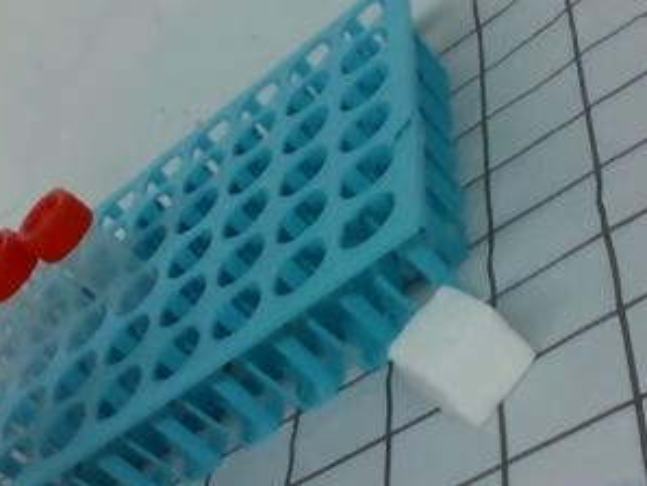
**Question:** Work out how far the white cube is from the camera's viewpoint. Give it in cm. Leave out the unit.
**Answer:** 40.1

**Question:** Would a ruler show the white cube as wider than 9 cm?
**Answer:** no

